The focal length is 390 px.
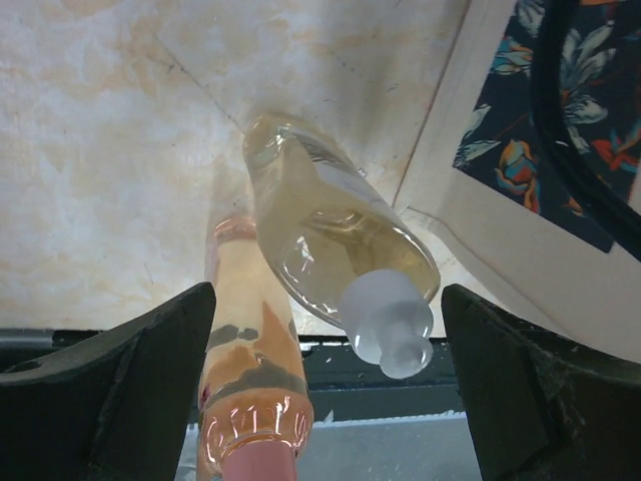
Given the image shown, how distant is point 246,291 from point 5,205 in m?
0.175

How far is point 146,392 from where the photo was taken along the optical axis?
0.314 feet

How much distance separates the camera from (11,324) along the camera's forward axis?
0.963ft

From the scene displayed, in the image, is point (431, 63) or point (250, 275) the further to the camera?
point (431, 63)

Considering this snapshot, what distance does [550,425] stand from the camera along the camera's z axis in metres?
0.076

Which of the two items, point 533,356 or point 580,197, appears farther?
point 580,197

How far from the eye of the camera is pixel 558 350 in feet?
0.272

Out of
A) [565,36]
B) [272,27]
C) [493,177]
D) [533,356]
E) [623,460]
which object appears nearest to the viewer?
[623,460]

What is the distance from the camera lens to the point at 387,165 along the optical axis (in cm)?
30.1

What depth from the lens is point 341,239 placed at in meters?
0.152

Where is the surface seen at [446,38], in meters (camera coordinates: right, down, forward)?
(0.082, -0.137, 0.263)

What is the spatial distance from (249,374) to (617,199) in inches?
6.15

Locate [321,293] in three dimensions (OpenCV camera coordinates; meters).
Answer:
(-0.002, 0.020, 0.154)

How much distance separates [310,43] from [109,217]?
0.589 ft

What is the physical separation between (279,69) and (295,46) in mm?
17

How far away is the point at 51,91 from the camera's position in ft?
0.738

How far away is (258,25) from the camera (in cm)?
23.3
